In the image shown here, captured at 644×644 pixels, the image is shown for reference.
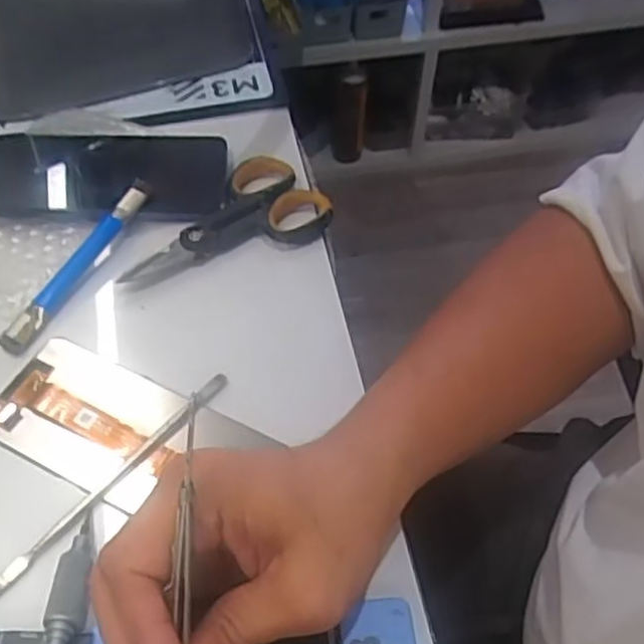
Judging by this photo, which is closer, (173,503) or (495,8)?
(173,503)

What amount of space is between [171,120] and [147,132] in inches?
0.94

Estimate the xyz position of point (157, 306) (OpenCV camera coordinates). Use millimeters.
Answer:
(-99, -9, 428)

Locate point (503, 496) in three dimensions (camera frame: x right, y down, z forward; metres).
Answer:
(0.135, 0.130, 0.531)

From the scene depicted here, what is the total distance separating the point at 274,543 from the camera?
25.7 cm

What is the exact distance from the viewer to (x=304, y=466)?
0.281 meters

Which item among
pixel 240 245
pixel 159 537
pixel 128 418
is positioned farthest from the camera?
pixel 240 245

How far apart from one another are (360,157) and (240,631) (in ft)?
4.783

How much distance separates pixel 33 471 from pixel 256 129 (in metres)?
0.293

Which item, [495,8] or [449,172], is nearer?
[495,8]

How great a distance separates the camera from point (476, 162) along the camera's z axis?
5.455 feet

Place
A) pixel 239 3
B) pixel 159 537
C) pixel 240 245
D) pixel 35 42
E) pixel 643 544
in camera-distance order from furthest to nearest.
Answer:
1. pixel 239 3
2. pixel 35 42
3. pixel 240 245
4. pixel 643 544
5. pixel 159 537

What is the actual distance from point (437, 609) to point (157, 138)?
15.28 inches

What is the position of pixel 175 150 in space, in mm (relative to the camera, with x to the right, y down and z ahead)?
(-101, -116, 501)

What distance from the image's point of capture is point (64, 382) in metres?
0.385

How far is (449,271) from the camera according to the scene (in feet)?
4.893

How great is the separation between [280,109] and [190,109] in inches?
2.62

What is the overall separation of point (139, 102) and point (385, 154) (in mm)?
1140

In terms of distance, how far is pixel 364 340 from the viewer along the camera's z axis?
1.366m

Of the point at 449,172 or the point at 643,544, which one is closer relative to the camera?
the point at 643,544

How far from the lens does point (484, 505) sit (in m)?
0.530

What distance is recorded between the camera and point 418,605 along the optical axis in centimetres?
32.3

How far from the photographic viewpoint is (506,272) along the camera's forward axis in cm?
39.3
